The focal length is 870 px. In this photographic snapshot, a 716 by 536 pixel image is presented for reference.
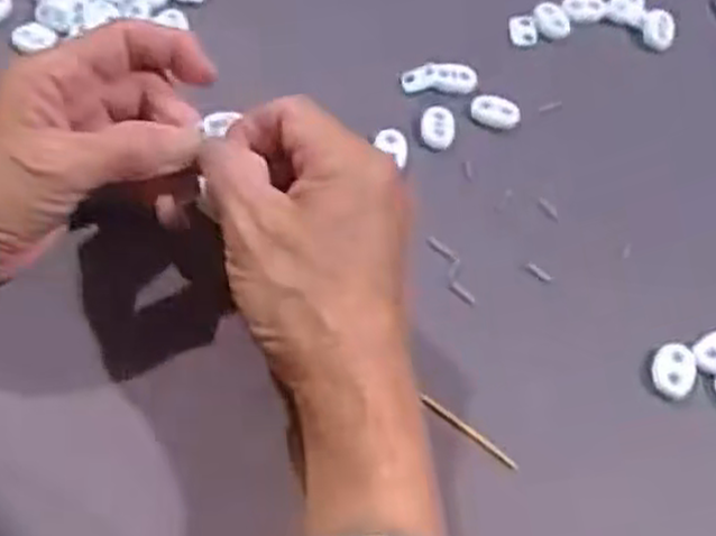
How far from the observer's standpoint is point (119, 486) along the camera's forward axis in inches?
12.45

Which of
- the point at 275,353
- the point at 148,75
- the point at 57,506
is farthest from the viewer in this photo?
the point at 148,75

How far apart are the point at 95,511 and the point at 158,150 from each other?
0.457ft

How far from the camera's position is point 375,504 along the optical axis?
10.37 inches

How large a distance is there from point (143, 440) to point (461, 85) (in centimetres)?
23.6

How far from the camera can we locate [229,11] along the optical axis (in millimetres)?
632

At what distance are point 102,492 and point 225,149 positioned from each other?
0.137 metres

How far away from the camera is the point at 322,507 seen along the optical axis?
0.270 metres

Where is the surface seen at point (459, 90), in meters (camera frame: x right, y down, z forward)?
(0.048, -0.088, 0.444)

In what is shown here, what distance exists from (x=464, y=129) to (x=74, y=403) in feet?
0.747

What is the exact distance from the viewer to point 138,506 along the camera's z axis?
1.029ft

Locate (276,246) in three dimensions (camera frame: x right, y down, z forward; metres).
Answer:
(-0.028, -0.007, 0.292)

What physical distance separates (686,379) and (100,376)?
0.236m

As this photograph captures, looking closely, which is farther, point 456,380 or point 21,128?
point 456,380

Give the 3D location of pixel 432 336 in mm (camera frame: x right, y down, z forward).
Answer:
(30, 28, 371)

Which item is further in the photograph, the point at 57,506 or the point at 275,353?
the point at 57,506

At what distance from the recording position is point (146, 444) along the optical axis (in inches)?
12.71

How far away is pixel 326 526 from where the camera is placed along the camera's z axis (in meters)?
0.267

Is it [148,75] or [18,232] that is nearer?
[18,232]

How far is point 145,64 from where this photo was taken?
0.349m

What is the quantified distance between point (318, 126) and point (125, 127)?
7.6 centimetres

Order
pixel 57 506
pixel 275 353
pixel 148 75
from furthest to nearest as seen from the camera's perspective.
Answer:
pixel 148 75, pixel 57 506, pixel 275 353

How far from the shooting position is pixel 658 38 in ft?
1.555
